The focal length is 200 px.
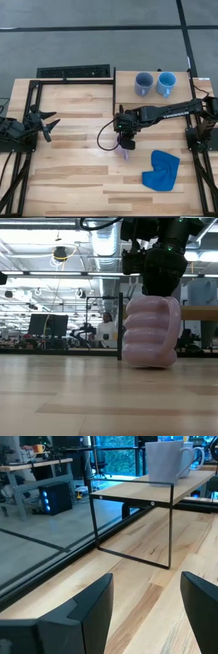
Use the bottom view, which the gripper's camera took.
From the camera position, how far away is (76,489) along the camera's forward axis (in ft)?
13.698

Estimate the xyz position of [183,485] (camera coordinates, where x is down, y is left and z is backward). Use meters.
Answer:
(-0.147, -0.184, -0.468)

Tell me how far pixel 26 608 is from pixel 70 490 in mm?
3518

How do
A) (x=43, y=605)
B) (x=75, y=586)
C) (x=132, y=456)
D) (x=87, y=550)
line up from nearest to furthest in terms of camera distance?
(x=43, y=605) < (x=75, y=586) < (x=87, y=550) < (x=132, y=456)

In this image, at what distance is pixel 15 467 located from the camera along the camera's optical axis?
9.883ft

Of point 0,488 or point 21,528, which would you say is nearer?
point 21,528

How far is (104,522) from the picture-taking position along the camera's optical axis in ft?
9.998

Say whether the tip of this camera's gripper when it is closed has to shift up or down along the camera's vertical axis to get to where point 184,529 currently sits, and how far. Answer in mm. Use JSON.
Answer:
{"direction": "up", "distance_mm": 70}

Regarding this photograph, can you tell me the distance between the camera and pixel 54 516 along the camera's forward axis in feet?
11.545

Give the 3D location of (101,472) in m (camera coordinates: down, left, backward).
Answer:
(-1.831, 0.178, -4.986)

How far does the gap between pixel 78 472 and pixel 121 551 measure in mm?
4200

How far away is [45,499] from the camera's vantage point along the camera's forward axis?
3412 mm

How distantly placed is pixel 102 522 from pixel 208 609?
118.43 inches

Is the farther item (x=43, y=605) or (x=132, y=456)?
(x=132, y=456)

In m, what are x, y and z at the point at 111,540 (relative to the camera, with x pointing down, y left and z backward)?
(-0.013, -0.008, -0.569)

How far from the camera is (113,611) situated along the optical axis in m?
0.330

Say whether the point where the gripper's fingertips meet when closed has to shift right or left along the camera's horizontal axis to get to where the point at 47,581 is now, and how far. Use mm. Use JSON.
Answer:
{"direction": "left", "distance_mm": 150}

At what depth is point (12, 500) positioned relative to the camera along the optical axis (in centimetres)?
353.0

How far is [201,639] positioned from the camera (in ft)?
0.260

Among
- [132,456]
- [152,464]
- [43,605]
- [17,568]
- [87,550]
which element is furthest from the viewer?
[132,456]

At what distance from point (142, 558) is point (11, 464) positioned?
10.903 feet

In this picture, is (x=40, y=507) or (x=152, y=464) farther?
(x=40, y=507)

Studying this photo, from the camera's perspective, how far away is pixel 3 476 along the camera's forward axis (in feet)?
11.227

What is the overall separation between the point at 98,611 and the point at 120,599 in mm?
290

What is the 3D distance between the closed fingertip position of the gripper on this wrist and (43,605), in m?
0.303

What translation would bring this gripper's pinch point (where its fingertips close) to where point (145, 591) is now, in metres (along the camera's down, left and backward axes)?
(0.068, -0.048, -0.255)

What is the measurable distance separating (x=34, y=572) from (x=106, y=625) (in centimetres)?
209.5
